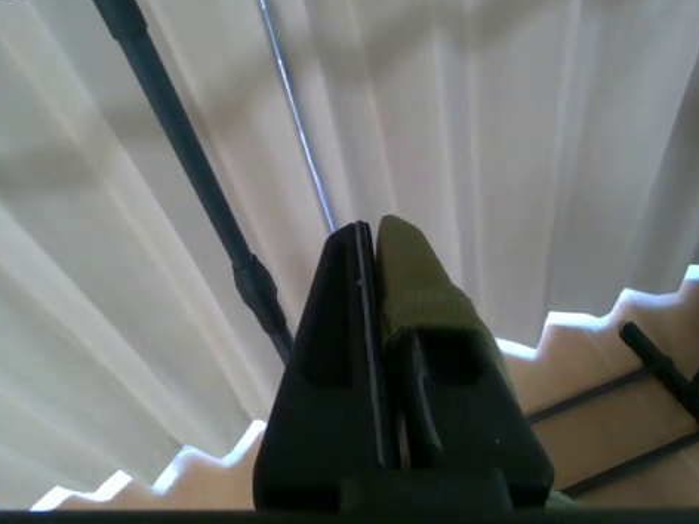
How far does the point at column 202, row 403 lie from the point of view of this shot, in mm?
about 1011 millimeters
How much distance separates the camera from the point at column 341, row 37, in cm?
about 58.5 centimeters
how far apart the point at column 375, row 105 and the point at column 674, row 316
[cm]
about 100.0 centimeters
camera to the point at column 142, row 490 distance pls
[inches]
about 45.9 inches
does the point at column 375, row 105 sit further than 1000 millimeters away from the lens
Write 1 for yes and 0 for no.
0
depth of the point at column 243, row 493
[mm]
about 1121 millimeters
